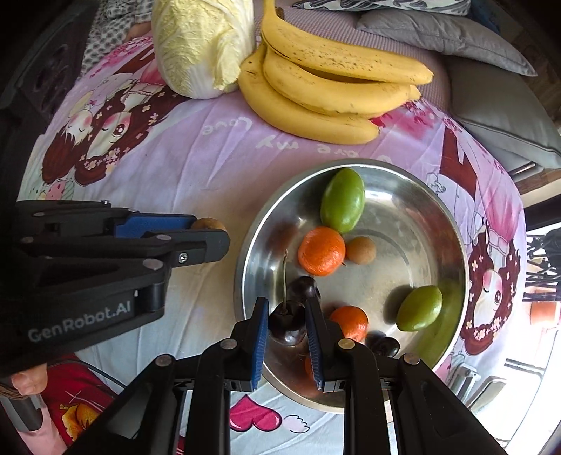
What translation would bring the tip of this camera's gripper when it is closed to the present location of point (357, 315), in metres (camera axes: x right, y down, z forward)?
(0.059, 0.020, 0.035)

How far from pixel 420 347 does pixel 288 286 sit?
0.16 meters

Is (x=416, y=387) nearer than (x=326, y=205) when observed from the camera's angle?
Yes

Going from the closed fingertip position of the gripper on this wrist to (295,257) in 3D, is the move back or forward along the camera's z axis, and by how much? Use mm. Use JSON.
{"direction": "forward", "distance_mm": 66}

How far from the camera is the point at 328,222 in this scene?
0.597ft

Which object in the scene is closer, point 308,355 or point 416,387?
point 416,387

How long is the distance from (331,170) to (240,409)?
9.62 inches

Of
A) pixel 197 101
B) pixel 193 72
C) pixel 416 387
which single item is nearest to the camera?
pixel 416 387

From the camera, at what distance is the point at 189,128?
0.21m

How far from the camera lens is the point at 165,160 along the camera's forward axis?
200mm

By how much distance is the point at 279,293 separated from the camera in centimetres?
18.9

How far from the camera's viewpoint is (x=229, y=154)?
0.671 feet

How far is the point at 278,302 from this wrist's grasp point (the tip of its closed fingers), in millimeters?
61

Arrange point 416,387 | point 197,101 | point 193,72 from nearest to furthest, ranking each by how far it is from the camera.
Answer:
1. point 416,387
2. point 193,72
3. point 197,101

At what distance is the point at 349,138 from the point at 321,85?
0.225 ft

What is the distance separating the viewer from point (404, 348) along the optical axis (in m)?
0.19

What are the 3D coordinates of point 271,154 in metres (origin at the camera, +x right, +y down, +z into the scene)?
(-0.013, -0.096, 0.209)

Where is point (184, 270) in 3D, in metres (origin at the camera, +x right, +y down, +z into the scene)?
(-0.094, 0.022, 0.186)

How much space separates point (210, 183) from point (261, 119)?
94 mm

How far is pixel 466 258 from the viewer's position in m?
0.17

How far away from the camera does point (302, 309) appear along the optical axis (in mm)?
124

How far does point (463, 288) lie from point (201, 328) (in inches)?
10.64

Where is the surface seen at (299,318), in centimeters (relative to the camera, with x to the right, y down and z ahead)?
(0.9, 4.2, 12.1)

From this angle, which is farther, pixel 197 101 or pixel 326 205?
pixel 197 101

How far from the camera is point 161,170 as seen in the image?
0.651 feet

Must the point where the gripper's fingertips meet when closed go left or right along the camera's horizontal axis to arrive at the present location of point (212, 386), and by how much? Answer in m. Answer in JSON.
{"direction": "left", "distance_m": 0.024}

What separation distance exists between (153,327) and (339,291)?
0.611 ft
